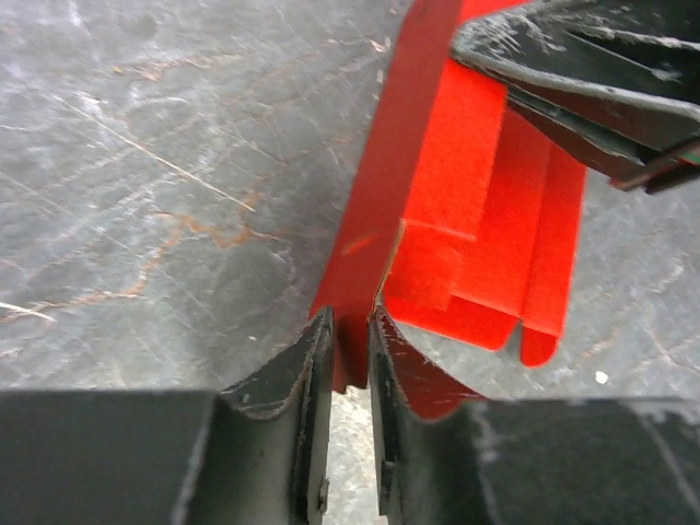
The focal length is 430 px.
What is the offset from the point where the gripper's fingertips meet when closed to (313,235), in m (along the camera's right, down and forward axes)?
(-0.018, -0.033, 0.053)

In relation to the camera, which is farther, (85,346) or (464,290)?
(464,290)

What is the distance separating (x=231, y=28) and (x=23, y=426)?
217 millimetres

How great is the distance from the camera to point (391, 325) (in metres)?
0.126

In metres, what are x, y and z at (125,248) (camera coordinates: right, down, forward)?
(-0.095, -0.006, 0.175)

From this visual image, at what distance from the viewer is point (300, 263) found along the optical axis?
0.651 feet

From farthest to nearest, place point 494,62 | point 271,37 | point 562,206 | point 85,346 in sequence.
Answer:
point 562,206
point 271,37
point 85,346
point 494,62

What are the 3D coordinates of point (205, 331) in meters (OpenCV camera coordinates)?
(-0.064, 0.029, 0.180)

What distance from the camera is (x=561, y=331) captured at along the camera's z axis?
219mm

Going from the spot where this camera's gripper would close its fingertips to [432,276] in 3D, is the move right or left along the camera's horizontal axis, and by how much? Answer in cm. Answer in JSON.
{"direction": "right", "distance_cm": 2.6}

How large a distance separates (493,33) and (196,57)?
13.4 cm

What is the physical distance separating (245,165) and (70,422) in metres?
0.177

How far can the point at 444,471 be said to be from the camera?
41mm

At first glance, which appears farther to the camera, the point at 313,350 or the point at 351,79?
the point at 351,79

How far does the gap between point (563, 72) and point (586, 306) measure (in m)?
0.159

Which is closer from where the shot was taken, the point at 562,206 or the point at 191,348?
the point at 191,348

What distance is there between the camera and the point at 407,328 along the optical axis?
0.211m

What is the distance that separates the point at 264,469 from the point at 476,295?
0.594ft

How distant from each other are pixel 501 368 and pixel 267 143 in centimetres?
16.4

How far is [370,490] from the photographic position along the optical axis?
0.628 ft

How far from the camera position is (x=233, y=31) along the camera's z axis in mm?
206

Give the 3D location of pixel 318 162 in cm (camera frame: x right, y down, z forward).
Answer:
(-1.9, -4.9, 21.0)

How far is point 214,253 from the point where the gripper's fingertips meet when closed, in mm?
74

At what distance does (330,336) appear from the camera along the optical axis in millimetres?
125

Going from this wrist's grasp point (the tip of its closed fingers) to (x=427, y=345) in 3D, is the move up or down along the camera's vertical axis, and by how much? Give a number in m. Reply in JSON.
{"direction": "down", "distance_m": 0.021}

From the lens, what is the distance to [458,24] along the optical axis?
150 mm

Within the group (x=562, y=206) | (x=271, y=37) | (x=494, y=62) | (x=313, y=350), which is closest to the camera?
(x=313, y=350)
